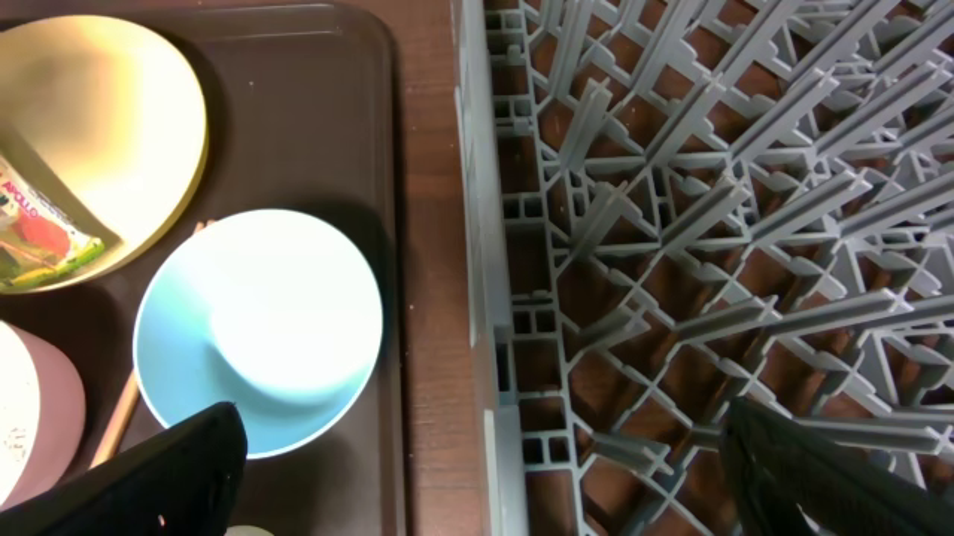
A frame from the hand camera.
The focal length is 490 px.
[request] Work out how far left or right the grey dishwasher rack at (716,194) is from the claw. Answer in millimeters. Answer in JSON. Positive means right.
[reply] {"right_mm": 109}
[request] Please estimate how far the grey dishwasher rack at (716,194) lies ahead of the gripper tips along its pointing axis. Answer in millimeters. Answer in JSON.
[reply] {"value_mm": 140}
